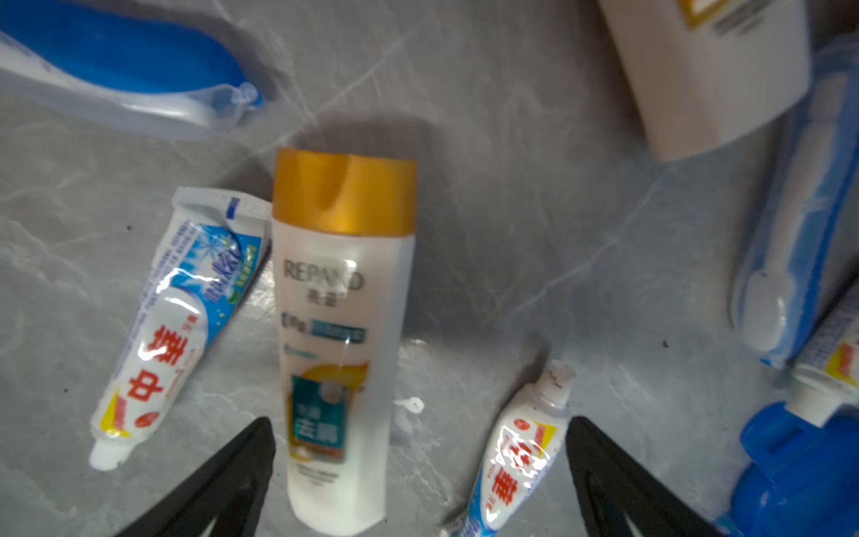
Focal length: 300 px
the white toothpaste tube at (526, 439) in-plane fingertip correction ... Right 4 cm / down 3 cm.
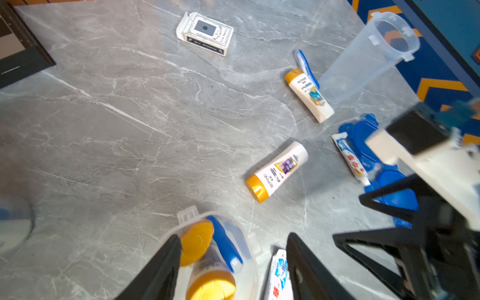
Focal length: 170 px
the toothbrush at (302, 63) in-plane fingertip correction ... Right 15 cm / up 8 cm.
